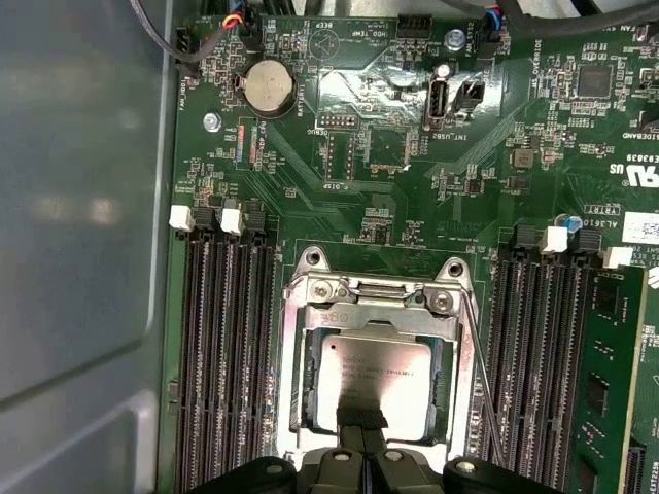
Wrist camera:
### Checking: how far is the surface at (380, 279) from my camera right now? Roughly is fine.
The surface at (380, 279) sits about 159 millimetres away.

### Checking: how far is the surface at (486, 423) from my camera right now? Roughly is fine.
The surface at (486, 423) sits about 159 millimetres away.

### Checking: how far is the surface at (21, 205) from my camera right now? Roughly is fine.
The surface at (21, 205) sits about 103 millimetres away.

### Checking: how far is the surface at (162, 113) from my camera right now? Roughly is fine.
The surface at (162, 113) sits about 164 millimetres away.

